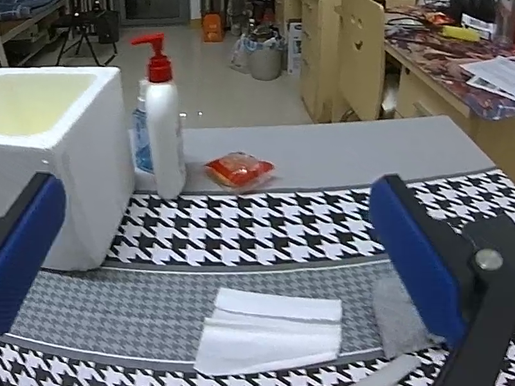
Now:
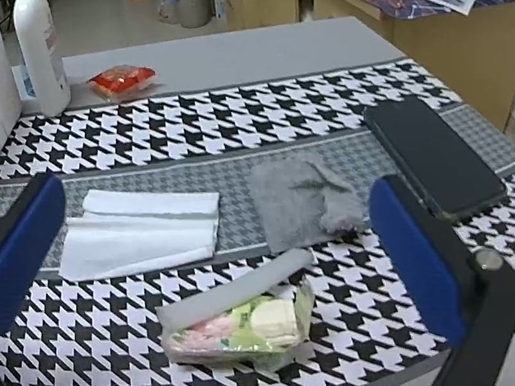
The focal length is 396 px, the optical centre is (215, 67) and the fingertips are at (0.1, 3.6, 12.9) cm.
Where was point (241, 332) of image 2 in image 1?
out of view
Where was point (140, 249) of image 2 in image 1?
[273, 350]
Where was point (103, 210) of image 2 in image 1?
[234, 309]
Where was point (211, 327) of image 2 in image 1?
out of view
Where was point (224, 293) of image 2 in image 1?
out of view
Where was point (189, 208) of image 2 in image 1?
[317, 314]
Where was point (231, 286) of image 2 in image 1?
out of view
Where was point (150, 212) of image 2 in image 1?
[280, 315]
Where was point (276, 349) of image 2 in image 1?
out of view
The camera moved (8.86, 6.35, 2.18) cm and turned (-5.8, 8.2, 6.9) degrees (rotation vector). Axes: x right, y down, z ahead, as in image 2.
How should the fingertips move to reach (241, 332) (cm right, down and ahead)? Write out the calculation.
Same point in image 1: out of view, so can't triangulate
Depth by eye ≈ 17.7 cm
Right of the camera ≈ 1.4 cm
Down from the camera ≈ 14.2 cm
Offset = (right, down, depth) − fingertips = (1.4, 14.2, 17.7) − (0.1, 3.6, 12.9) = (1.3, 10.6, 4.8) cm
Is that point where the fingertips would close? no
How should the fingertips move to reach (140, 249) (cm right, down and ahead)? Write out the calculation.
Same point in image 1: (273, 350)
Lens distortion: too large to triangulate
Depth by eye ≈ 26.0 cm
Right of the camera ≈ -5.4 cm
Down from the camera ≈ 13.1 cm
Offset = (right, down, depth) − fingertips = (-5.4, 13.1, 26.0) − (0.1, 3.6, 12.9) = (-5.5, 9.5, 13.1) cm
Is that point where the fingertips would close? no
